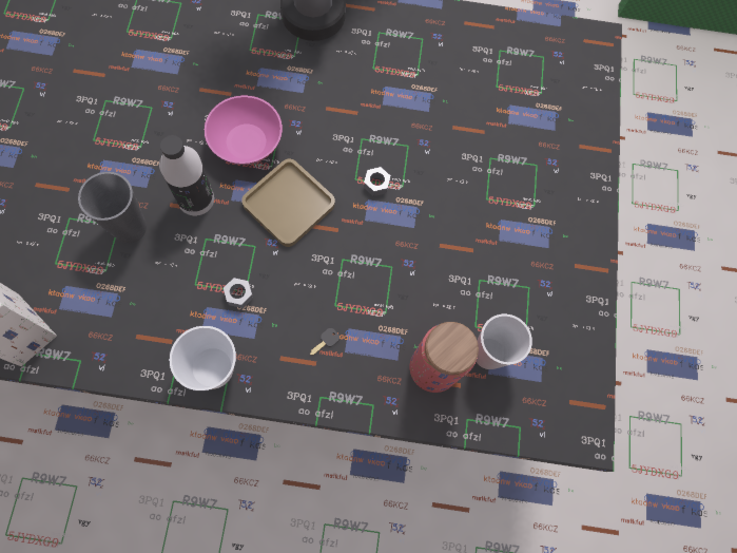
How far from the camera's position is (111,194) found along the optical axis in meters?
0.941

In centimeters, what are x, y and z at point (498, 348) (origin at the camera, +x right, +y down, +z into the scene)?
(19.8, 11.0, 96.3)

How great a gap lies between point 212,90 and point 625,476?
1.363 metres

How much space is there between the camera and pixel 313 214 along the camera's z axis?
1.016 meters

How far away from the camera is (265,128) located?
3.458 ft

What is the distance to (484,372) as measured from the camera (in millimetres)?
954

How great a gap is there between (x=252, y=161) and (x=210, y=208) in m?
0.102

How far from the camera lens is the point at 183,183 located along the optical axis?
2.956 ft

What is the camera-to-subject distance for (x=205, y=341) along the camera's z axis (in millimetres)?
910

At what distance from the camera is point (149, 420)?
1596 millimetres

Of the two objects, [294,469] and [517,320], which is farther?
[294,469]

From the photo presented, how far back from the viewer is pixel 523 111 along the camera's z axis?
1106mm

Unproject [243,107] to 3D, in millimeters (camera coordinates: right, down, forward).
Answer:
(-208, -280, 1046)

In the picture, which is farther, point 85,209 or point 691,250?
point 691,250

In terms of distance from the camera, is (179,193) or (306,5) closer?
(179,193)

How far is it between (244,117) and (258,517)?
989 millimetres

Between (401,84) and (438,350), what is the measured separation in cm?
52.6
